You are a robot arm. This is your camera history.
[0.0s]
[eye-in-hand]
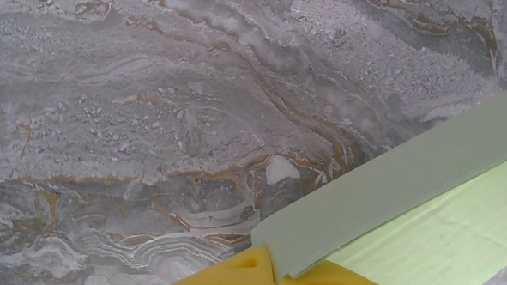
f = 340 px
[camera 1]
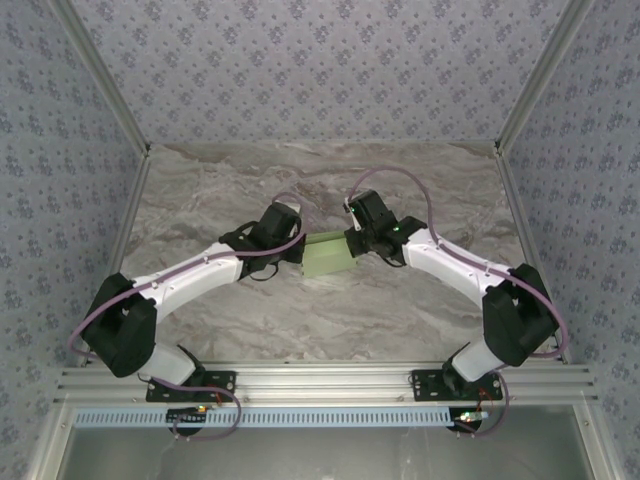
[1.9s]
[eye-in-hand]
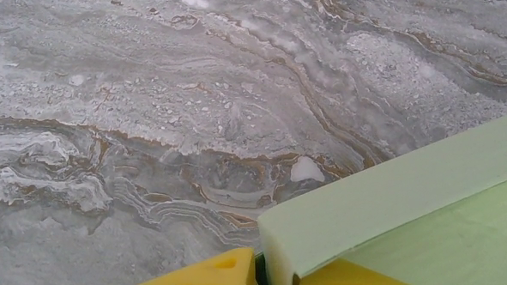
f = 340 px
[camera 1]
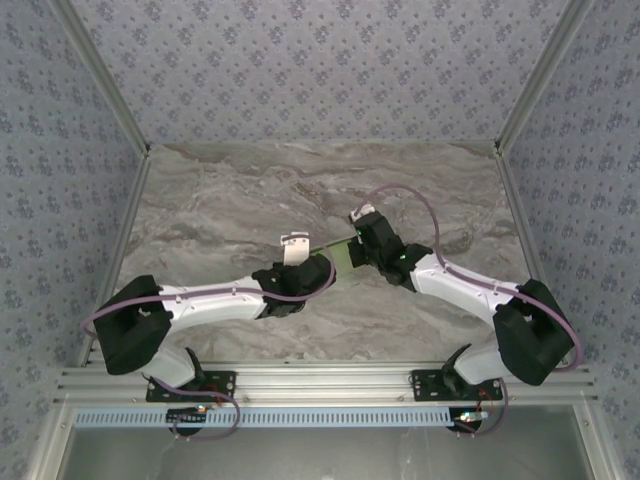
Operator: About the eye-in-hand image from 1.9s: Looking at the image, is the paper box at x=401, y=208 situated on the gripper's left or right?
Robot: right
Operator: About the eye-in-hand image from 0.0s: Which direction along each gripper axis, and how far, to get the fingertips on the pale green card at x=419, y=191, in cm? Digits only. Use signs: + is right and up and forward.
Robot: [+4, +2, +0]
